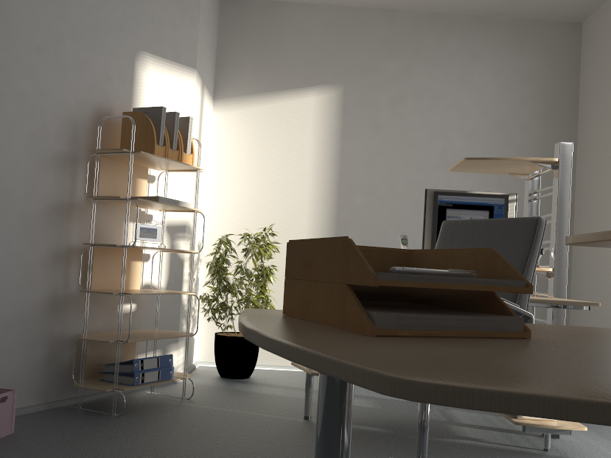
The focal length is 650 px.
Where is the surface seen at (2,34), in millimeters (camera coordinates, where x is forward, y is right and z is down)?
(3218, -1446, -930)

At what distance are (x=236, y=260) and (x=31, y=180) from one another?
2.13 meters

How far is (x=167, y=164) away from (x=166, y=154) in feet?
0.40

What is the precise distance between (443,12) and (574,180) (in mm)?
1754

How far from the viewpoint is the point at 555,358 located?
604mm

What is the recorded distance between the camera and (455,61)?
5371 mm

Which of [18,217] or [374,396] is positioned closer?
[18,217]

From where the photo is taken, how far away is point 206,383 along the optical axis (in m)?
4.41

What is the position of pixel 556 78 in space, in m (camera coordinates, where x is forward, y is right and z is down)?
(5.36, 2.07, -1.25)

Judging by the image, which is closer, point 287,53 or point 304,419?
point 304,419

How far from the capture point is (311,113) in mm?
5348

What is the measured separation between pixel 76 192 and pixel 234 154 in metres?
1.87

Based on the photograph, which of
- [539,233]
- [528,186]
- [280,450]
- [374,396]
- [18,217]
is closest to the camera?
[539,233]

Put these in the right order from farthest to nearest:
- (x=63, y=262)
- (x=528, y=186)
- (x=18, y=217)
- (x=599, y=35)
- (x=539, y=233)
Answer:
(x=599, y=35), (x=528, y=186), (x=63, y=262), (x=18, y=217), (x=539, y=233)

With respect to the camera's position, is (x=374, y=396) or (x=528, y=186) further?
(x=374, y=396)

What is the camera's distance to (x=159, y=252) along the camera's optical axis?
425cm

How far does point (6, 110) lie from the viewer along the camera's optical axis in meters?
3.24

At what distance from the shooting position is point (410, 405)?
13.2 ft

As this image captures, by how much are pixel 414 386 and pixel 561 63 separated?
5535mm

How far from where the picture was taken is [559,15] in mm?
5269

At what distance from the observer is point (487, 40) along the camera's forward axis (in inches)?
212

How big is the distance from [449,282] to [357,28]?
16.2ft

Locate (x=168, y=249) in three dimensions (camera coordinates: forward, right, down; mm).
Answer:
(3680, -763, 118)
